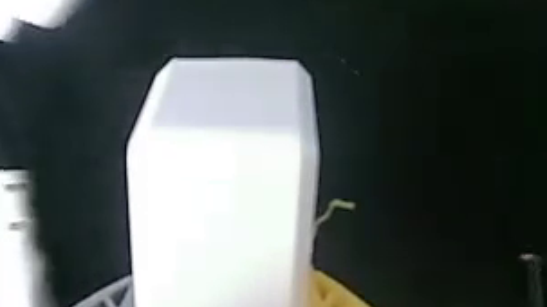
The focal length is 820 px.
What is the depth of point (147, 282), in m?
0.110
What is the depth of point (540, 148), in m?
0.152
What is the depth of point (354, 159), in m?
0.161
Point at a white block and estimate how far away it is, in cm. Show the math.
Pixel: (221, 204)
Edges: (132, 263), (311, 263)
Size in the image = 311 − 132 = 179 px
Physical size ≈ 2.4 cm
Distance from the camera = focal length × physical size / size in the image = 820 × 2.4 / 179 = 11.0 cm
